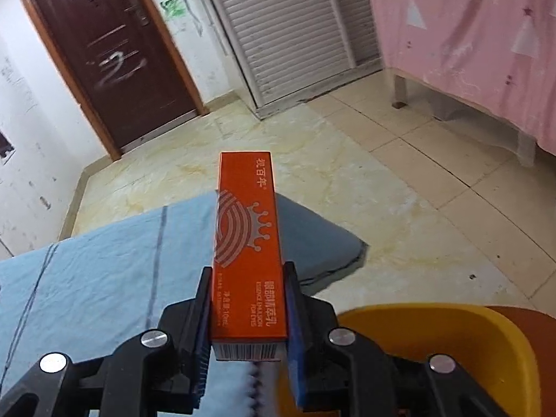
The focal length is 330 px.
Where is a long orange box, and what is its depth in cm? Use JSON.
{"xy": [249, 312], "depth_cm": 10.5}
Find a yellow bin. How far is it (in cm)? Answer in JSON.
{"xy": [492, 349], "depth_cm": 19.4}
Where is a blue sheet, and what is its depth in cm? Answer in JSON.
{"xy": [80, 295], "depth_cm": 25.8}
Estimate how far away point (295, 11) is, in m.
1.83
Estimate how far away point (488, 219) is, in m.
0.94
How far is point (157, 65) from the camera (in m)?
2.39
